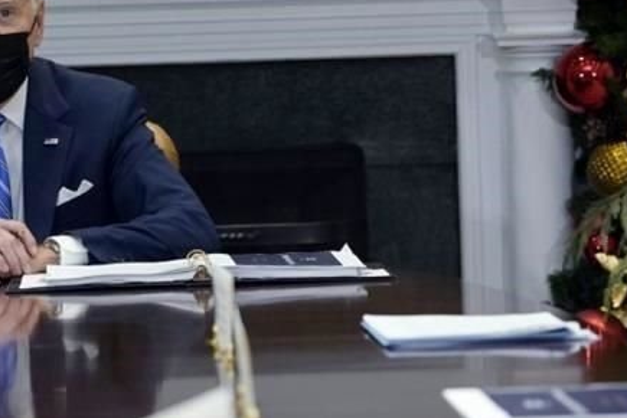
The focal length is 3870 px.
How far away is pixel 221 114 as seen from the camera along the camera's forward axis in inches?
360

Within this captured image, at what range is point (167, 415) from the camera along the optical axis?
2061 mm

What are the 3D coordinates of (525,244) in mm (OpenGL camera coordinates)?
(497, -83, -9087)

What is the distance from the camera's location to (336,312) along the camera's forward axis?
4.58m

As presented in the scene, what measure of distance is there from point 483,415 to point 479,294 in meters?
2.00

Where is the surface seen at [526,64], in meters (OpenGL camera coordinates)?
(0.49, 0.33, -8.94)

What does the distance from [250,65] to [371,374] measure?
560cm

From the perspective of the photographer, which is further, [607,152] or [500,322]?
[607,152]

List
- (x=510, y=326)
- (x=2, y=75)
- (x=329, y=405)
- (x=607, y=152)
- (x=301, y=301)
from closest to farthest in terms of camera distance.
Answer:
(x=329, y=405) < (x=510, y=326) < (x=301, y=301) < (x=2, y=75) < (x=607, y=152)

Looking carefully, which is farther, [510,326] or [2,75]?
[2,75]

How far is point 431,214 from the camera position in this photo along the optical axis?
9229mm

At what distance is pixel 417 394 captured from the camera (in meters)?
3.28

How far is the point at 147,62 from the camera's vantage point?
8.98m

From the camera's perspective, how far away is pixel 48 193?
6.37m

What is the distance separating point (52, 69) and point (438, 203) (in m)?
2.69

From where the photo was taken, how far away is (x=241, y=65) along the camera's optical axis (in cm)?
910

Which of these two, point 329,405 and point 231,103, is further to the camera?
point 231,103

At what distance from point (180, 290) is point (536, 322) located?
51.7 inches

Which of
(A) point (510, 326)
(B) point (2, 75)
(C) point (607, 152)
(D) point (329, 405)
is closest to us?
(D) point (329, 405)

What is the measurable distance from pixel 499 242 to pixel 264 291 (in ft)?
13.5

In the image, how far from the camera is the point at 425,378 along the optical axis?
346 cm

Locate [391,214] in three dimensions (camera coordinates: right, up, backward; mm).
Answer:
(185, -12, -9213)

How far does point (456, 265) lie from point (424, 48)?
562mm
